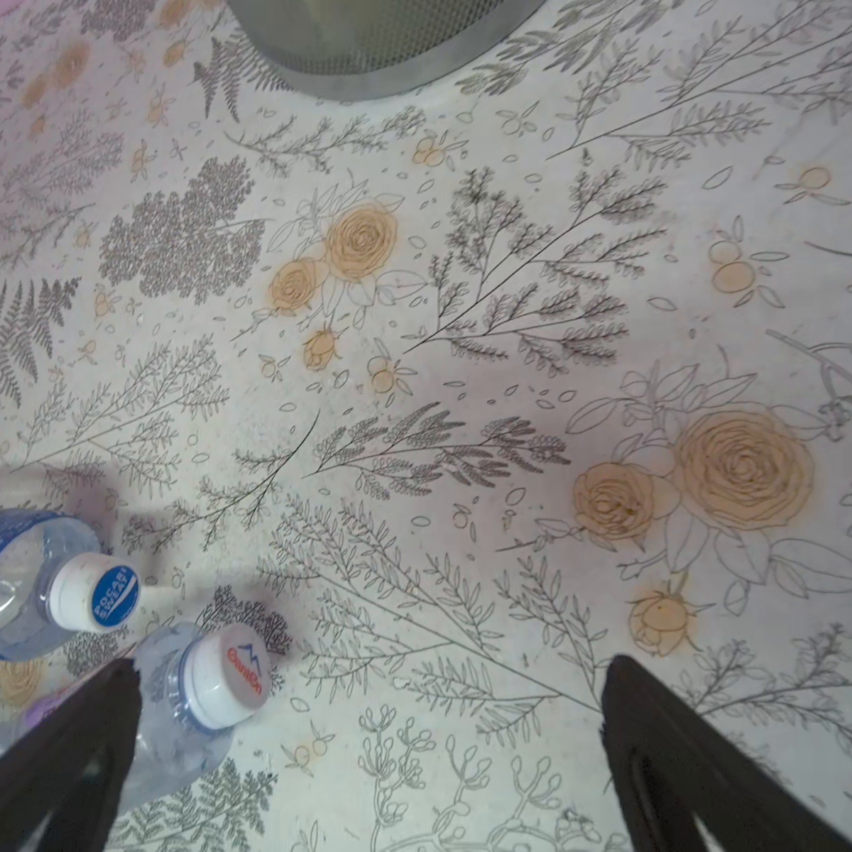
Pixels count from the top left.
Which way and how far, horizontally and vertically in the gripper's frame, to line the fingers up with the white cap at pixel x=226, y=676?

left: 0.055 m and down: 0.070 m

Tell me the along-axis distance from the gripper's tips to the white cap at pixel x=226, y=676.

0.055 m

